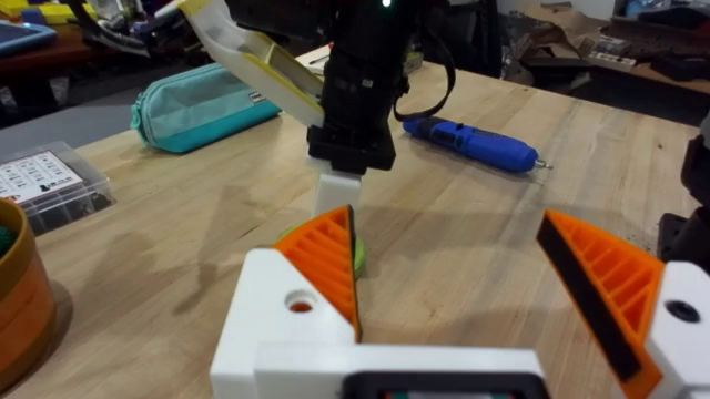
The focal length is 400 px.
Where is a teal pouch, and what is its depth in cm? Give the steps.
Position in the image: (200, 105)
Edges: (186, 71), (214, 141)
Size in the image = √((214 − 186)² + (141 − 71)²) = 75 px
Real size ≈ 10.2 cm
Distance from the camera = focal length × real size / size in the image = 400 × 10.2 / 75 = 54.4 cm
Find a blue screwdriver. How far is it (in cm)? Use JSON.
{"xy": [472, 143], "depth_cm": 57.5}
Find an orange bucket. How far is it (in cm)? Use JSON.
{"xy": [17, 299], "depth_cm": 27.3}
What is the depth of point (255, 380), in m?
0.087
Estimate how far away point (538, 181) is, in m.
0.558
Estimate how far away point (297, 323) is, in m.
0.101
